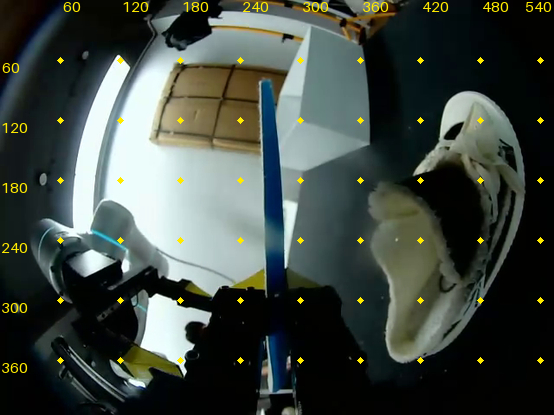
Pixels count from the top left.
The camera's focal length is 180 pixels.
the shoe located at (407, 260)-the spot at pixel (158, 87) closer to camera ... shoe located at (407, 260)
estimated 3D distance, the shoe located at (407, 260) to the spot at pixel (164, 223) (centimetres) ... 163
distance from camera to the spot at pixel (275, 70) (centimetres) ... 130
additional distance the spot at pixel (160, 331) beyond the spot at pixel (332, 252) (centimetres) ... 90
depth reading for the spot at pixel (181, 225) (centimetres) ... 138
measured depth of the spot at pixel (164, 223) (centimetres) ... 134
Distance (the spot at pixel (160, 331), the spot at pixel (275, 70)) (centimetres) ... 278
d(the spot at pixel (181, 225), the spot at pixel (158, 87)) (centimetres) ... 139
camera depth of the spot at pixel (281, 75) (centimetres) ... 130
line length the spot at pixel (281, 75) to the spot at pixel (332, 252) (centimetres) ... 154
